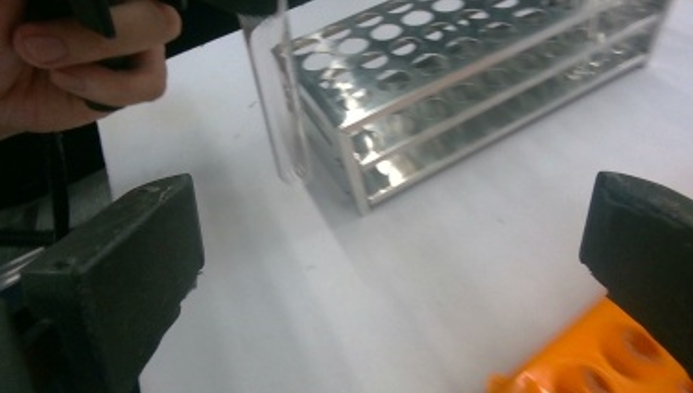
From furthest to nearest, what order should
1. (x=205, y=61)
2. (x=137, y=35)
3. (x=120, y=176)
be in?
(x=205, y=61), (x=120, y=176), (x=137, y=35)

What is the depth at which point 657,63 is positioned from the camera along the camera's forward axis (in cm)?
28.4

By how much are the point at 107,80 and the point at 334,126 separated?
0.11 m

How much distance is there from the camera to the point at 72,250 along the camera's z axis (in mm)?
63

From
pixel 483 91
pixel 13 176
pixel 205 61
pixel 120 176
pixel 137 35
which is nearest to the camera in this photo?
pixel 137 35

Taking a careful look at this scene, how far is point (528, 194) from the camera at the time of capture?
0.23 metres

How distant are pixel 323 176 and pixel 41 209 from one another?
4.684ft

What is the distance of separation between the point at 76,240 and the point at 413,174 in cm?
20.1

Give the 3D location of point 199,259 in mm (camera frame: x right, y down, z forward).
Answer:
(-32, 14, 91)

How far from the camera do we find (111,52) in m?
0.18

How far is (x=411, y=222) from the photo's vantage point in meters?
0.24

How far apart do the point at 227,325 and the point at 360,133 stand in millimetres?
128

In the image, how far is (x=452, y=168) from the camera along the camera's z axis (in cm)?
26.0

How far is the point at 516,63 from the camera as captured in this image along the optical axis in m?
0.24

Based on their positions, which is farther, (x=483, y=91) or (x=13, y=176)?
(x=13, y=176)

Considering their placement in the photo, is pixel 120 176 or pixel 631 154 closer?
pixel 631 154

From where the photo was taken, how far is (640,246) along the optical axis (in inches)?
2.81

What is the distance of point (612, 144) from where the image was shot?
246 millimetres

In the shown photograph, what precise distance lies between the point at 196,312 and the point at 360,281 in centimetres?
9.5

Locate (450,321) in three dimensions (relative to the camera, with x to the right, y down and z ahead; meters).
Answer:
(0.052, 0.062, 0.196)

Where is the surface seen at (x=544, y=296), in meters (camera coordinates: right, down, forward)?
(0.098, 0.049, 0.195)

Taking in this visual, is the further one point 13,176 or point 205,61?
point 13,176

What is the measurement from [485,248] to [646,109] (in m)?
0.16
